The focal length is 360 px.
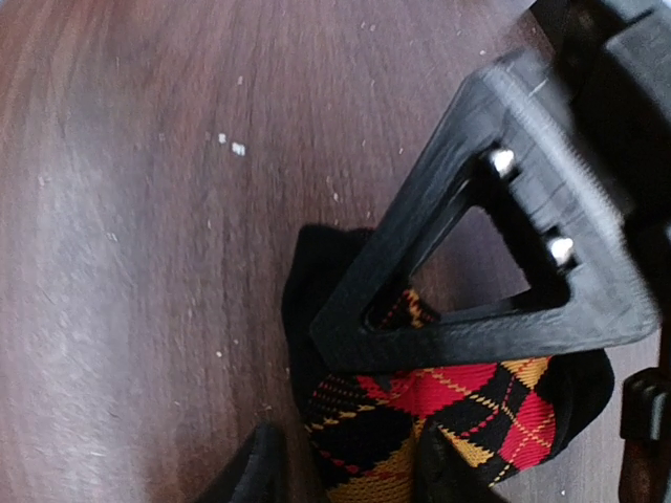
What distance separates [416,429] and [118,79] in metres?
0.152

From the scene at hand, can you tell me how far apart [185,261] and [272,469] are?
0.064 metres

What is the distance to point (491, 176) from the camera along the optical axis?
0.070 meters

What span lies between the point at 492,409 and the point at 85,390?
134 millimetres

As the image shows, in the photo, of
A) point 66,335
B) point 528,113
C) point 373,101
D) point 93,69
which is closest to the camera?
point 528,113

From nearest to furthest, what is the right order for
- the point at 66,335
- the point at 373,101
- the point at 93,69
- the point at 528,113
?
the point at 528,113
the point at 66,335
the point at 93,69
the point at 373,101

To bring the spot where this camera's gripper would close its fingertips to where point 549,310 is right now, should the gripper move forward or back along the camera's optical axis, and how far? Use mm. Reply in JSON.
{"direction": "back", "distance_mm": 32}

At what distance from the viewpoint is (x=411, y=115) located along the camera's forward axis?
15.6cm

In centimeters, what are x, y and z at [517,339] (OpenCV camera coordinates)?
(3.5, 1.8, 6.4)

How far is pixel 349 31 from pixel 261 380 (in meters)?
0.163

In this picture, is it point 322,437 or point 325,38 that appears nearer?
point 322,437

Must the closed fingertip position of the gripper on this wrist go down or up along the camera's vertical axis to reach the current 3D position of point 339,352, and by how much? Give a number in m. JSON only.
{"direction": "up", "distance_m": 0.029}

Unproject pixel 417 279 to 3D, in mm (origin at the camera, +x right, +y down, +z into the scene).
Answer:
(29, 11, 131)

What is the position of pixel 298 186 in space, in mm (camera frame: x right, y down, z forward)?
(-15, -22, 122)

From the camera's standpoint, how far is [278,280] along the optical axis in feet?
0.361

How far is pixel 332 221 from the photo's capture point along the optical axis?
0.123 m

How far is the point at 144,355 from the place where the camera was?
0.087 m

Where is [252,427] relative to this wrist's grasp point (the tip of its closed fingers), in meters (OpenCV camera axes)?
(-0.028, -0.002, 0.002)

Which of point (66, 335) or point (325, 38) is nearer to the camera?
point (66, 335)

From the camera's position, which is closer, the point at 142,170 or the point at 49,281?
the point at 49,281

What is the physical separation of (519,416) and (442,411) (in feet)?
0.145

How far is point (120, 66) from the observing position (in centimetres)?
10.5

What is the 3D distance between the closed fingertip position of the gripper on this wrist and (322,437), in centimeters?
1.2

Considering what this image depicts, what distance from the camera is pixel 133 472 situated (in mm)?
75

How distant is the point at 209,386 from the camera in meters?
0.092

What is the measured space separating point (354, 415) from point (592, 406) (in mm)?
133

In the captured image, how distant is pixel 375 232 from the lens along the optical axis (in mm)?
81
